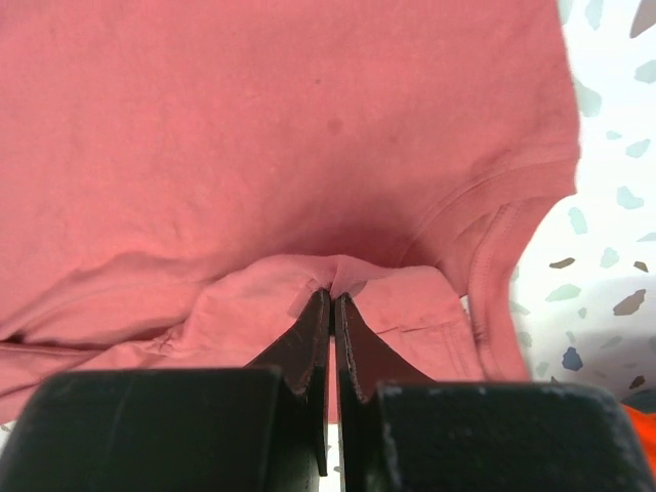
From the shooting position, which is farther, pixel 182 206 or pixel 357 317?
pixel 182 206

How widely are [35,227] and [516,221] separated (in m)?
0.319

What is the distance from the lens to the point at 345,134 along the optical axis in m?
0.227

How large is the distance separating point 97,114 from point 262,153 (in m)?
0.102

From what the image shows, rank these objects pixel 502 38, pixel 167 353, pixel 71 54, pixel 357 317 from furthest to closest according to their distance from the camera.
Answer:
pixel 167 353 > pixel 71 54 > pixel 502 38 > pixel 357 317

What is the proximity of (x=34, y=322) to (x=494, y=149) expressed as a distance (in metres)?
0.354

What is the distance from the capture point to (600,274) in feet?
0.807

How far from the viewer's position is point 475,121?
0.707ft

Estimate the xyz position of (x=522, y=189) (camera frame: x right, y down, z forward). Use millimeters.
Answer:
(104, -35, 224)

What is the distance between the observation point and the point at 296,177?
0.242m

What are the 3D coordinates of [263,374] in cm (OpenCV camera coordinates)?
(-0.7, 1.1, 3.8)

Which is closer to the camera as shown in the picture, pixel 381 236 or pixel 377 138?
pixel 377 138

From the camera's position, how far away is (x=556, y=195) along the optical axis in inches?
8.79

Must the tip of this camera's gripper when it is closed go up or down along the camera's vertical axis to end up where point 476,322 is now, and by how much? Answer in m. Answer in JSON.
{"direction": "down", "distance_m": 0.026}

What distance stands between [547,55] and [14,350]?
41.6 centimetres

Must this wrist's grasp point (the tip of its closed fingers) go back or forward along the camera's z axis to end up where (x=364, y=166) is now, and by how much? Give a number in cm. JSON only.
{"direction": "forward", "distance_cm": 8.4}

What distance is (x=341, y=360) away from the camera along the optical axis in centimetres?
8.5

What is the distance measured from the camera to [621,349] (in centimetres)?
26.8

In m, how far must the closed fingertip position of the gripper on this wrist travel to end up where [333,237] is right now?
0.110

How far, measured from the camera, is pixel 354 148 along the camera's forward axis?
9.05 inches

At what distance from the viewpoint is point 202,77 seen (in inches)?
8.73

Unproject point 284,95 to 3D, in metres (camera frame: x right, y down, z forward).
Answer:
(-0.028, -0.086, 0.221)

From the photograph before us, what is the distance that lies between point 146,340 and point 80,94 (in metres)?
0.173

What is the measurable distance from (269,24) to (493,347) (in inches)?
9.14

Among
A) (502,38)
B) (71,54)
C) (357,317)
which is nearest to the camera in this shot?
(357,317)

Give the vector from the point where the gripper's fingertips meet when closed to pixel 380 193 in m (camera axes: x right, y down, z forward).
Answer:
(0.028, -0.053, 0.090)
